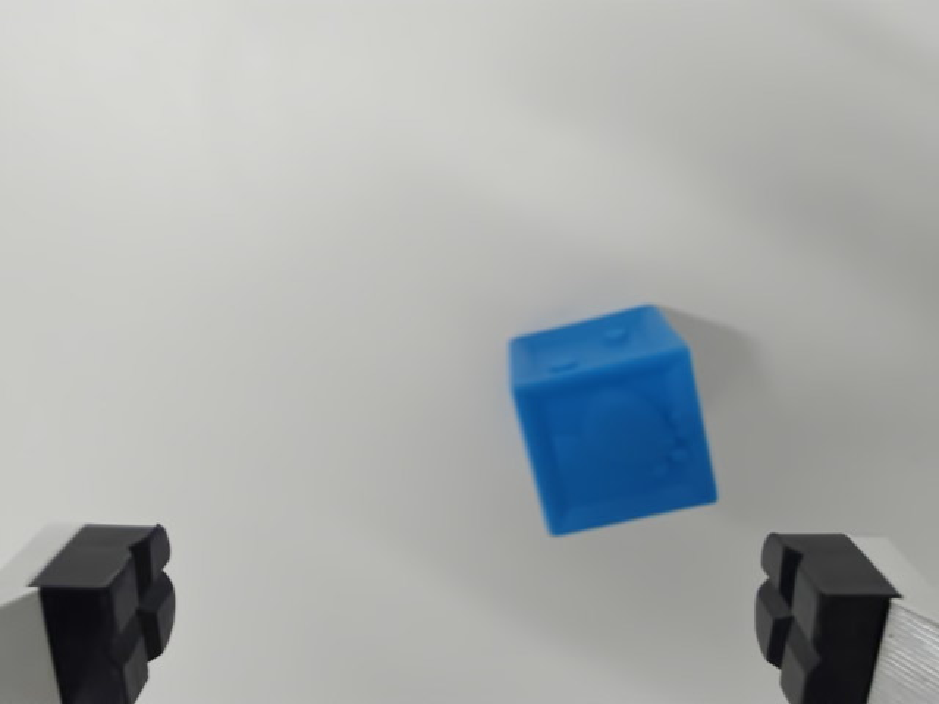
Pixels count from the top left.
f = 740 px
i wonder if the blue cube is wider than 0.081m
no
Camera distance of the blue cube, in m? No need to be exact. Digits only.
0.22
